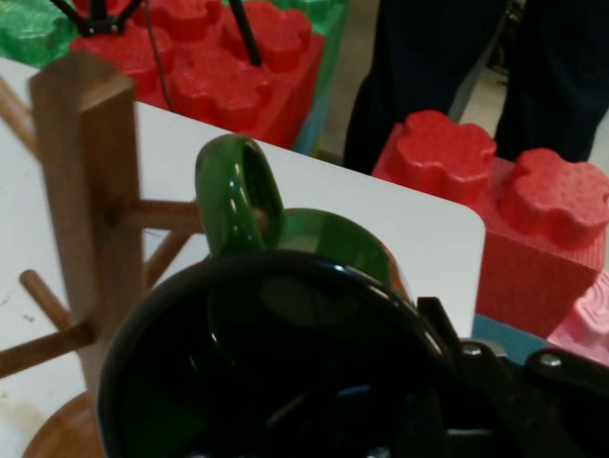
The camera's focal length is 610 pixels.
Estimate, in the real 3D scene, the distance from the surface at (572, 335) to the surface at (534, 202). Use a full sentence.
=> The real-world distance between the surface at (572, 335) and the surface at (534, 202) is approximately 9.5 inches.
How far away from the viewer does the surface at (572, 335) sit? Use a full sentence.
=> The camera depth at the surface at (572, 335) is 33.3 inches.
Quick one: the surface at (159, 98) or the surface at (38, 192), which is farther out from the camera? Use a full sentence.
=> Seen from the camera, of the surface at (38, 192) and the surface at (159, 98) the further one is the surface at (159, 98).
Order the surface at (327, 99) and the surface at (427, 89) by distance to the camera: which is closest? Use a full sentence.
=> For the surface at (327, 99) versus the surface at (427, 89), closer to the camera is the surface at (427, 89).
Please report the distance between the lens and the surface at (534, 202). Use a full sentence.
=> The camera's distance to the surface at (534, 202) comes out to 28.1 inches.
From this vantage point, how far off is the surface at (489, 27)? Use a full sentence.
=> In this image, the depth of the surface at (489, 27) is roughly 35.7 inches.
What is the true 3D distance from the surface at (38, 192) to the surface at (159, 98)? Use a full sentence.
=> The straight-line distance between the surface at (38, 192) and the surface at (159, 98) is 10.2 inches.
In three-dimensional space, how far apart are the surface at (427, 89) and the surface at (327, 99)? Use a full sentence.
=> Between the surface at (427, 89) and the surface at (327, 99), the distance is 10.1 inches.
